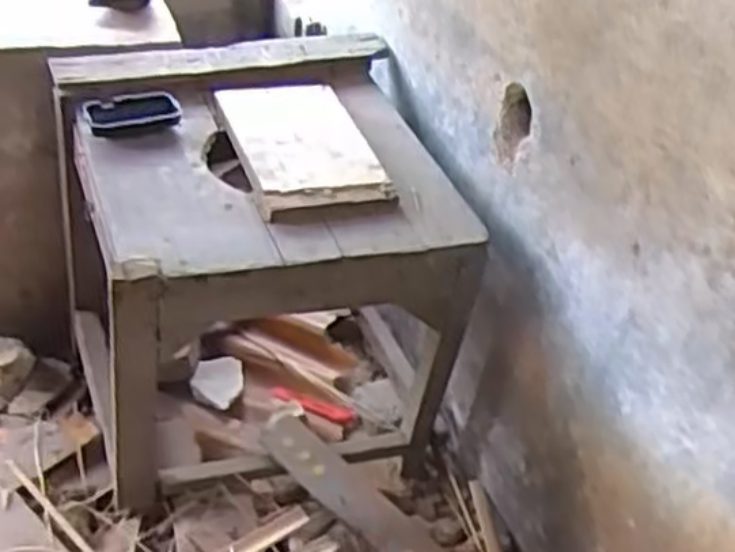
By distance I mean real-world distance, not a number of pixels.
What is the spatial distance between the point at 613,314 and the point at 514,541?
0.39 meters

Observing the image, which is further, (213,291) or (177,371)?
(177,371)

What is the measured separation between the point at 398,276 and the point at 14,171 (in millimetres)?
633

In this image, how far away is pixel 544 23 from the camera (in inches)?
39.11

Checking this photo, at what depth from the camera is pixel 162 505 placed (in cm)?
119.4

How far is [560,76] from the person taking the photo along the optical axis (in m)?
0.99

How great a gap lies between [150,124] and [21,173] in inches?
13.04

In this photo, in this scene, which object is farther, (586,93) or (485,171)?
(485,171)

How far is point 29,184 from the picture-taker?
4.420 feet

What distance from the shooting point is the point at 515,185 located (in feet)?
3.52

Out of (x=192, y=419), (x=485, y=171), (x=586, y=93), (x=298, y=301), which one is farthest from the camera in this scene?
(x=192, y=419)

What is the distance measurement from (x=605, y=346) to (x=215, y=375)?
65.6 cm

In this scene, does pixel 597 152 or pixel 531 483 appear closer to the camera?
pixel 597 152

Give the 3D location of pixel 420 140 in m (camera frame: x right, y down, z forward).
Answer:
(0.070, -0.179, 1.243)

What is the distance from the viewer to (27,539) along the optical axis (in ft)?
3.69

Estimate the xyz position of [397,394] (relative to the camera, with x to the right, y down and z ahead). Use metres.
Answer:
(0.043, 0.172, 1.362)

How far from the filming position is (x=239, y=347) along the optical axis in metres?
1.47

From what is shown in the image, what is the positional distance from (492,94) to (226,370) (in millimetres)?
613

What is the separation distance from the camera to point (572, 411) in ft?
3.50

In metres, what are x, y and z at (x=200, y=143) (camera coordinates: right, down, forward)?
(-0.202, -0.160, 1.136)

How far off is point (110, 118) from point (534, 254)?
51.6 centimetres

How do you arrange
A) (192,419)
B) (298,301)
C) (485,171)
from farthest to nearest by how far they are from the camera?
(192,419)
(485,171)
(298,301)

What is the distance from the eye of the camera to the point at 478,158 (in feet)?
3.81
